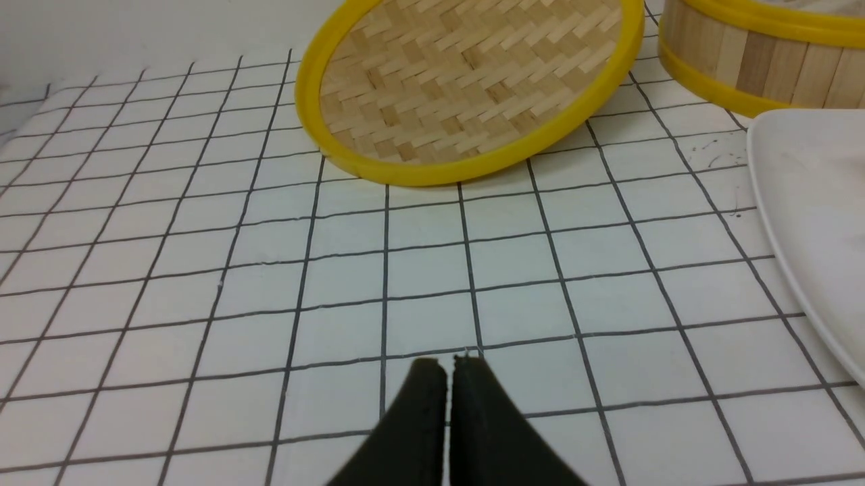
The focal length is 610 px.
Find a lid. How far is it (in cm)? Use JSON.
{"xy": [449, 85], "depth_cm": 43.6}
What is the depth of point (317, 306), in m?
0.32
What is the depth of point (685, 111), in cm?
43.2
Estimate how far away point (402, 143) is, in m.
0.41
